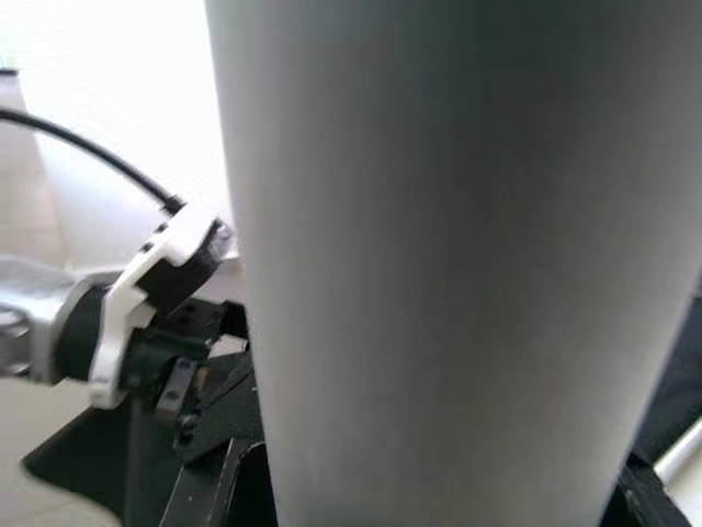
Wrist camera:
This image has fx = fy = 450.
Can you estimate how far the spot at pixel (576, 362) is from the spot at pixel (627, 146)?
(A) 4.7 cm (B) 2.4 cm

(B) 2.4 cm

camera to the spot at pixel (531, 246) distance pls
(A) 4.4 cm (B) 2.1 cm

(A) 4.4 cm

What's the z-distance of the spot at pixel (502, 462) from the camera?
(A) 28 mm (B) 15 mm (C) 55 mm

(C) 55 mm

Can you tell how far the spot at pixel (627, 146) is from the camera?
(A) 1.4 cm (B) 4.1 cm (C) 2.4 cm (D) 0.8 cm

(B) 4.1 cm

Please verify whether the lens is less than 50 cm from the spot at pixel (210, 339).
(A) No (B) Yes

(B) Yes

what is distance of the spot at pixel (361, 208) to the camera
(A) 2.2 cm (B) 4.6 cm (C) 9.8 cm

(B) 4.6 cm

